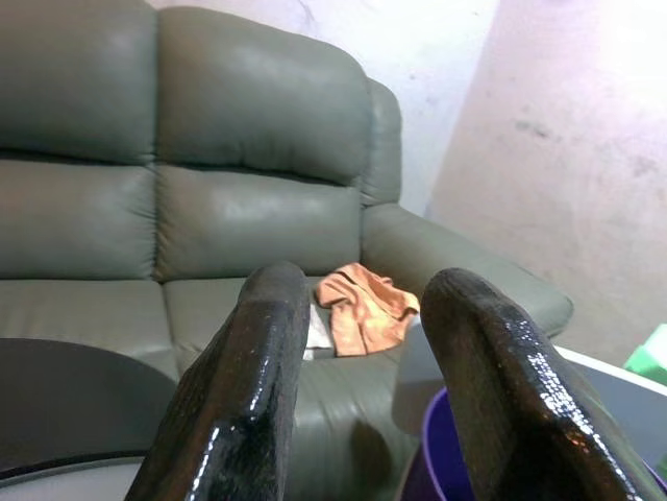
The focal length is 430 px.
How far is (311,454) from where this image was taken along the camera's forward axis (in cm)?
64.3

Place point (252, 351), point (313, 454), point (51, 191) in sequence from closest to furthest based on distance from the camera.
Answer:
point (252, 351), point (313, 454), point (51, 191)

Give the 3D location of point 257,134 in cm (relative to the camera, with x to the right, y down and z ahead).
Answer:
(-18.0, -26.9, 98.4)

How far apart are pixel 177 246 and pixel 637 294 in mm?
1142

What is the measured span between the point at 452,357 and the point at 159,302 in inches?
33.88

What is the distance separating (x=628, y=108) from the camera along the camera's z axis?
1.10m

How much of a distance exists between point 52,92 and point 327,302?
0.69 meters

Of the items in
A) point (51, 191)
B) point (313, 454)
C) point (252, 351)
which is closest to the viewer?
point (252, 351)

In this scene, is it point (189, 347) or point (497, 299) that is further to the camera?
point (189, 347)

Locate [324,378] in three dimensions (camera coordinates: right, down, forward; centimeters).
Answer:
(-1.8, 22.8, 74.2)

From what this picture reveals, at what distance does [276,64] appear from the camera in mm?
978

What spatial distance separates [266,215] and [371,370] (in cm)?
45.0

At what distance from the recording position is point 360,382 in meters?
0.75

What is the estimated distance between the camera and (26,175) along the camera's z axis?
840 mm

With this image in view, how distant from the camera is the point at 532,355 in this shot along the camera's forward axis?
2.50 inches

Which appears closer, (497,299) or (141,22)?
(497,299)

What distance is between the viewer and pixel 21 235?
2.685 ft

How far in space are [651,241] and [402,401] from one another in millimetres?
840

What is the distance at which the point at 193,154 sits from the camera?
0.96 meters

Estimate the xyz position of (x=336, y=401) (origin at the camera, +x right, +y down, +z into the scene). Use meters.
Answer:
(0.002, 0.253, 0.698)

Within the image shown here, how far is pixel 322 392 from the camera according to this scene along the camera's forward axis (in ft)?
2.32

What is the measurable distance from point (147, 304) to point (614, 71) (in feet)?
4.32

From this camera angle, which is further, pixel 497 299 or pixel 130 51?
pixel 130 51
